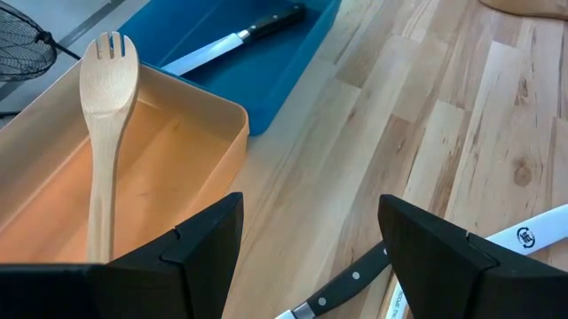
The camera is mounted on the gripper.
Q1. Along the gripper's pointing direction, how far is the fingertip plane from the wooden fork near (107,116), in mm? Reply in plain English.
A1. The forward distance from the fingertips along the approach axis to the wooden fork near (107,116) is 163 mm.

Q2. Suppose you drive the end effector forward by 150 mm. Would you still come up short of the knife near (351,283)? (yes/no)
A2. no

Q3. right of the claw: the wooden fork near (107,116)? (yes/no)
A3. no

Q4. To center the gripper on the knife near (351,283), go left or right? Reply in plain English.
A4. Relative to the end effector, the knife near (351,283) falls on the right.

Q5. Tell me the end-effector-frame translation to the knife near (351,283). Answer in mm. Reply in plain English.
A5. Measured from the fingertips in the tool frame, the knife near (351,283) lies 44 mm to the right, 123 mm down and 96 mm forward.

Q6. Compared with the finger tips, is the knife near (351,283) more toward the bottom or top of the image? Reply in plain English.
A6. The knife near (351,283) is closer to the bottom edge than the finger tips.

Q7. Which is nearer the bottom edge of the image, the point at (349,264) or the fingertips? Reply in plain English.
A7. The point at (349,264) is nearer the bottom of the image than the fingertips.

